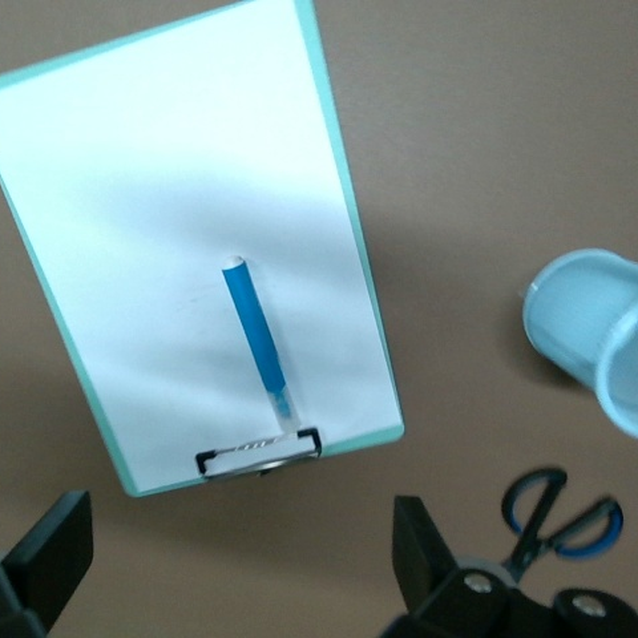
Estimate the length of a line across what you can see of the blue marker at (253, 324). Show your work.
Physical size ≈ 13.8 cm
Edge pixels: (230, 258), (293, 433)
Size in the image = √((293 − 230)² + (433 − 258)²) = 186 px
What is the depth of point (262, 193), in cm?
33.7
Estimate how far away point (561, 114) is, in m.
0.322
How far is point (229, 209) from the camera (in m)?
0.340
